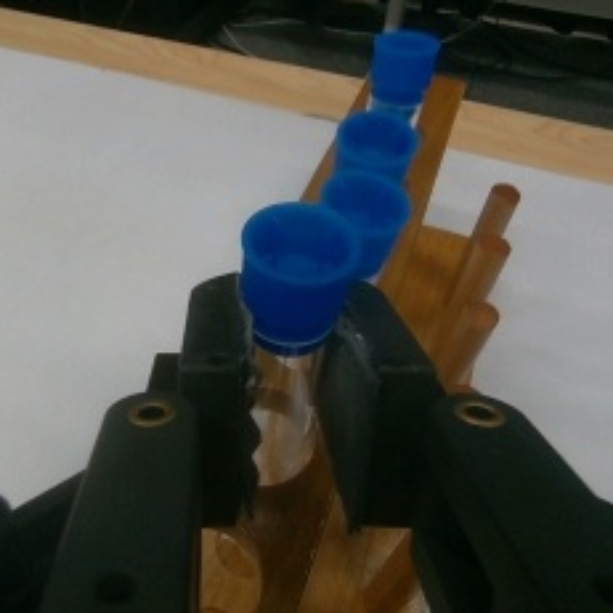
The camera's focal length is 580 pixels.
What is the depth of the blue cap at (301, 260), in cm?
8.6
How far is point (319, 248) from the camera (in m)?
0.083
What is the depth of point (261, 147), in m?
0.334
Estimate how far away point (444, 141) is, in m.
0.185
